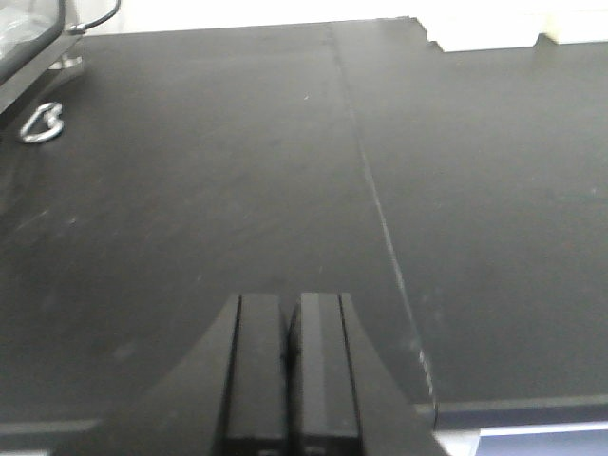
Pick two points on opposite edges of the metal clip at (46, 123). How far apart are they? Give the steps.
Actual span ≈ 4.4 cm
Edge pixels: (26, 123), (63, 123)
Span in the image = 63 − 26 = 37 px
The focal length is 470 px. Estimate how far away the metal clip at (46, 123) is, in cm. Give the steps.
Depth = focal length × actual span / span in the image = 470 × 4.4 / 37 = 55.9 cm
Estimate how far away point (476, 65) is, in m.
0.620
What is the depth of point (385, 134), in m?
0.483
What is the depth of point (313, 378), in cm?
8.2
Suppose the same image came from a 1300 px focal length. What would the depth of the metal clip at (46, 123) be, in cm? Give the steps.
Depth = focal length × actual span / span in the image = 1300 × 4.4 / 37 = 154.6 cm
